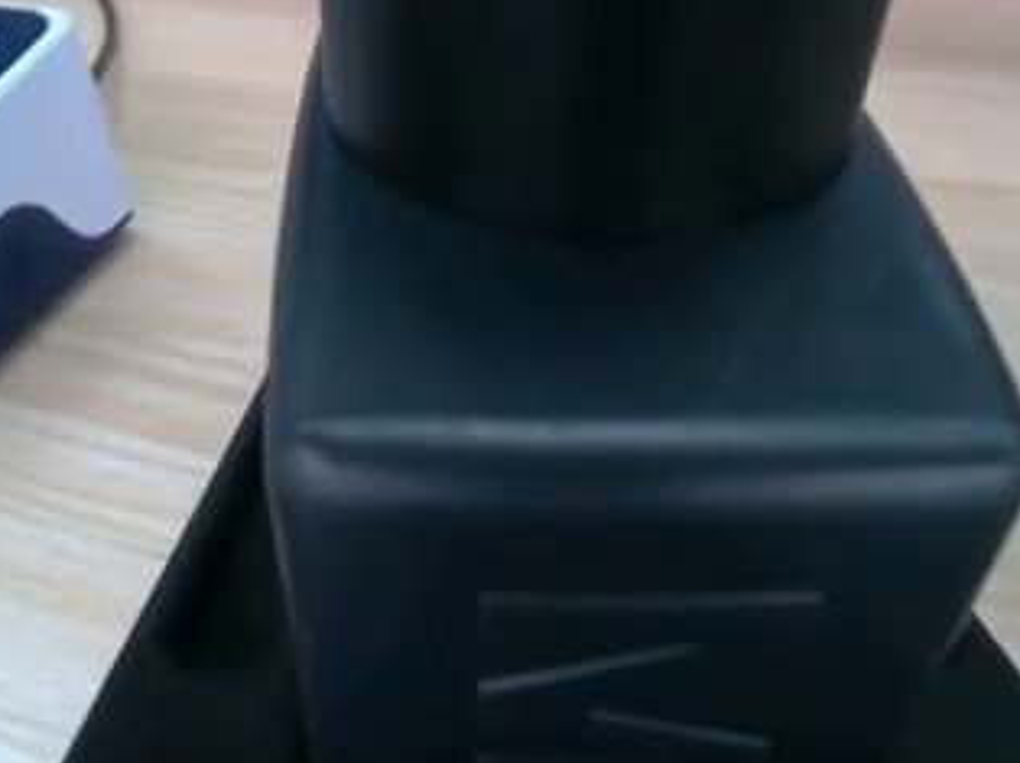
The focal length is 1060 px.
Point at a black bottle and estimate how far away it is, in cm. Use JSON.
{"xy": [651, 456], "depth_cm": 5.3}
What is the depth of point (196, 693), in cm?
7.7
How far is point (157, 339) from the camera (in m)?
0.288
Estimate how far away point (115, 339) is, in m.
0.289
